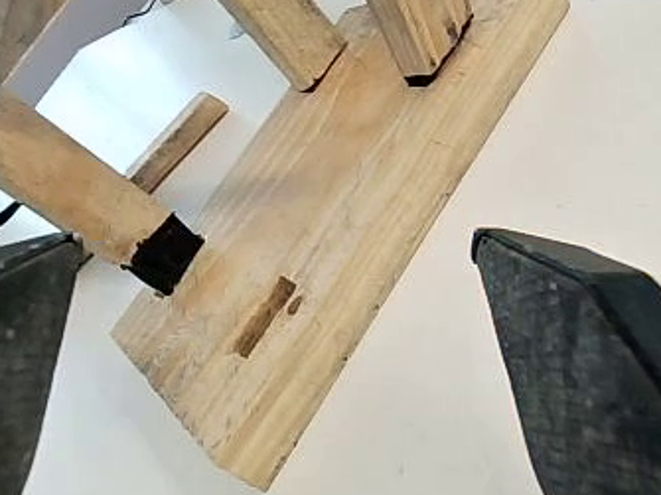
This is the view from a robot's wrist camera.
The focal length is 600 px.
quick q: point (x=579, y=75) farther from cam than point (x=338, y=34)? Return JSON.
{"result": false}
How long would a straight line from point (x=227, y=133) to point (x=429, y=93) be, in mm? Return JSON.
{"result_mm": 223}
Does point (x=227, y=133) fall at a range of less than 300 millimetres from the camera? Return JSON.
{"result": false}
Give the depth of point (x=429, y=93) relative to the camera. In mm, please. Return JSON.
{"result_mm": 261}
how far is point (x=409, y=56) from point (x=502, y=91) in real life
In mm, please. Return JSON.
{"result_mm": 42}
Please tell me the depth of point (x=409, y=56) as seen from the camera. In mm, please. Return JSON.
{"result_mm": 256}
How far away from the viewer does point (x=502, y=91) sit, in mm? Return JSON.
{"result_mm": 262}
For this image, determine the depth of point (x=464, y=182). In mm, please. Return JSON.
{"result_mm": 255}
